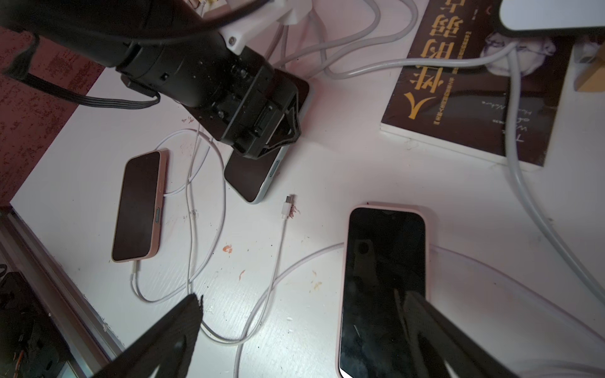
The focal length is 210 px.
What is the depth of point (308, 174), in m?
0.261
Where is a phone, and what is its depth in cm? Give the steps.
Location: (141, 197)
Endpoints: (134, 260), (145, 153)
Size in pixels = √((145 - 134)² + (260 - 153)²) = 108 px
Physical size ≈ 14.8 cm
Depth = focal length · physical size / size in pixels = 210 · 14.8 / 108 = 28.8 cm
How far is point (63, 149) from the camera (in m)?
0.418
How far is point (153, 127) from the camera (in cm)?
36.4
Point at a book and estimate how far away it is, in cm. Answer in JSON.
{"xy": [446, 108], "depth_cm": 22.6}
